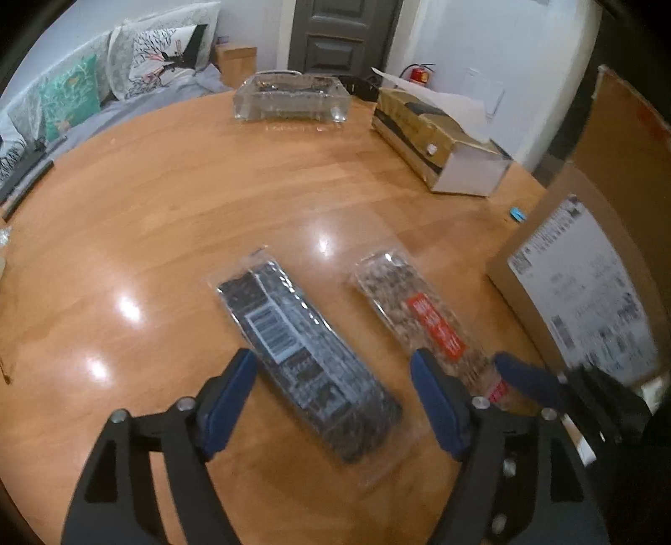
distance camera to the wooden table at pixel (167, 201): 17.8 cm.
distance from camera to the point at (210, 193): 18.8 cm.
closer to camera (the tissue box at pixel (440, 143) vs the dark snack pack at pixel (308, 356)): The dark snack pack.
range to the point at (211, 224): 17.0 cm.
